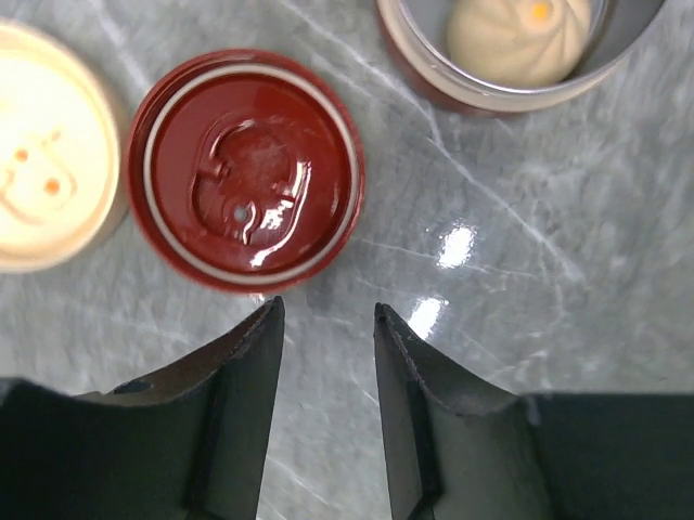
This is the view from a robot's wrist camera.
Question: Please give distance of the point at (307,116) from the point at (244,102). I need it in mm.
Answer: Around 32 millimetres

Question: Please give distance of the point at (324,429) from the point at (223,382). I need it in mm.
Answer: Around 183 millimetres

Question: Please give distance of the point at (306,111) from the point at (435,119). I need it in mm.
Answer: Around 65 millimetres

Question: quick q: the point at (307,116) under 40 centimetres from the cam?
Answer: Yes

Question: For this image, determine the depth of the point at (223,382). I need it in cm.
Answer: Around 8.1 centimetres

